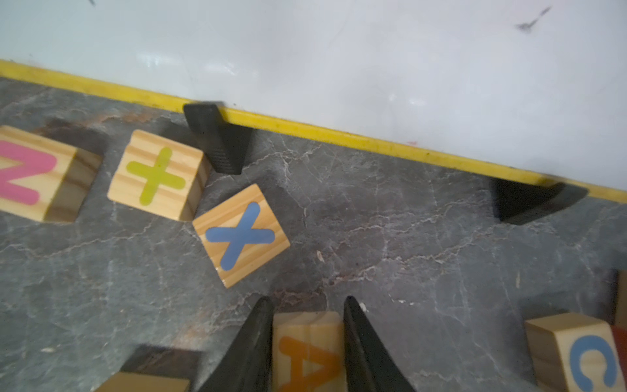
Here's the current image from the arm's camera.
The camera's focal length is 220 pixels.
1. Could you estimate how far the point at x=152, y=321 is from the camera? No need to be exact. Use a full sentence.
Along the camera's viewing axis, the point at x=152, y=321 is 9 centimeters out.
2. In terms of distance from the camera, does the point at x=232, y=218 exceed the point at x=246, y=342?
Yep.
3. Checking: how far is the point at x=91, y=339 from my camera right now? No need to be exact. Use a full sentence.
From the viewpoint of this photo, the point at x=91, y=339 is 9 centimeters away.
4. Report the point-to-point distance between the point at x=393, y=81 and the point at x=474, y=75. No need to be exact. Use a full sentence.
The distance from the point at x=393, y=81 to the point at x=474, y=75 is 3 centimeters.
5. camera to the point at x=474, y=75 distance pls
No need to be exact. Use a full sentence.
The point at x=474, y=75 lies at roughly 7 centimeters from the camera.
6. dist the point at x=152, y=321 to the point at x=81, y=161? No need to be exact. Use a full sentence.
The real-world distance between the point at x=152, y=321 and the point at x=81, y=161 is approximately 7 centimeters.
